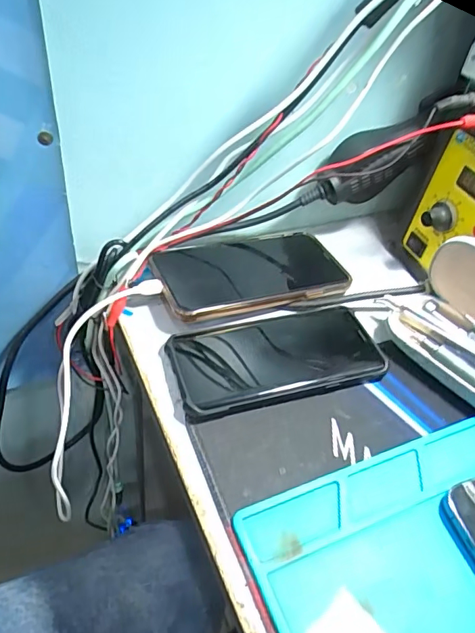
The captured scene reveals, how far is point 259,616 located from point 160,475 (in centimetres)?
36.7

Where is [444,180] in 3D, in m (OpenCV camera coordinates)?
(0.168, -0.111, 0.401)

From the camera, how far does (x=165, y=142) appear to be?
38.7cm

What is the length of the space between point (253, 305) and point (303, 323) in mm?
95

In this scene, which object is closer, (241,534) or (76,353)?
(241,534)

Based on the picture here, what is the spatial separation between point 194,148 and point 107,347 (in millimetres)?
175

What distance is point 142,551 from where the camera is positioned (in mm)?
480

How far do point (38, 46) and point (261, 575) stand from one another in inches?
12.14

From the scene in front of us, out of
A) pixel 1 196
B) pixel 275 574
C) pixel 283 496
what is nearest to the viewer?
pixel 275 574

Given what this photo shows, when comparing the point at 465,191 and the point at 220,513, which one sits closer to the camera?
the point at 220,513

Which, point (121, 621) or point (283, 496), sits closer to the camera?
point (283, 496)

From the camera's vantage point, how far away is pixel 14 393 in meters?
0.461

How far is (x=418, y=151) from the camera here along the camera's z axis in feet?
1.405

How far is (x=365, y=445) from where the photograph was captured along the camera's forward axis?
321 mm

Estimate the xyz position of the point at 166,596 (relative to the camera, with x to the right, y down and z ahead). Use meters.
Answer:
(-0.065, 0.257, 0.453)

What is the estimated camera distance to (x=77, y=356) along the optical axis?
46.4 cm

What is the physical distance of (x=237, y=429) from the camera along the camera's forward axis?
1.044 feet

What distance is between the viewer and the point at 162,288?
1.232 feet

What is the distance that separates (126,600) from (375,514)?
0.265 meters

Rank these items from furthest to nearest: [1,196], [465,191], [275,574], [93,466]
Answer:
[93,466], [465,191], [1,196], [275,574]

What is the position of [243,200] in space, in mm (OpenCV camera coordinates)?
(5, -84, 356)

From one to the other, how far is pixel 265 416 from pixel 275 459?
0.032 metres

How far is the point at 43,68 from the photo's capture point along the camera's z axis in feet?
0.927
